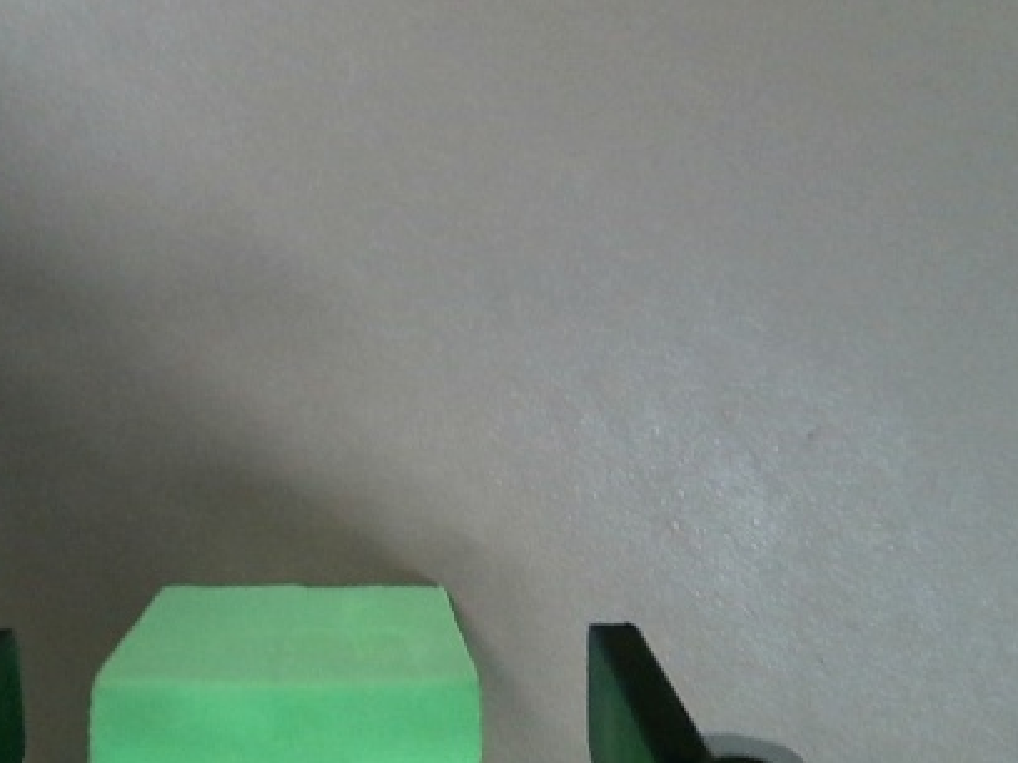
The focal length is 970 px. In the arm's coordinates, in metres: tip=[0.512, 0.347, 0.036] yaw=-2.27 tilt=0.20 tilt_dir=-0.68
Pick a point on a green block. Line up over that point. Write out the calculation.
Green block: at (288, 741)
Spot straight below the gripper: (306, 644)
Offset right in the picture ≈ -0.002 m
Offset up in the picture ≈ -0.010 m
Picture right, in the arm's axes = (cos(yaw), sin(yaw)) = (cos(-2.27), sin(-2.27)) = (-0.644, -0.765)
Picture up, in the arm's axes = (-sin(yaw), cos(yaw)) = (0.765, -0.644)
Move = offset right · picture right + offset up · picture up = -0.002 · (-0.644, -0.765) + (-0.010) · (0.765, -0.644) = (-0.006, 0.008) m
New position = tip + move = (0.512, 0.347) + (-0.006, 0.008) = (0.506, 0.355) m
Distance to move = √((-0.006)² + 0.008²) = 0.010 m
Lined up already (within 0.02 m)? 0.010 < 0.02, so yes
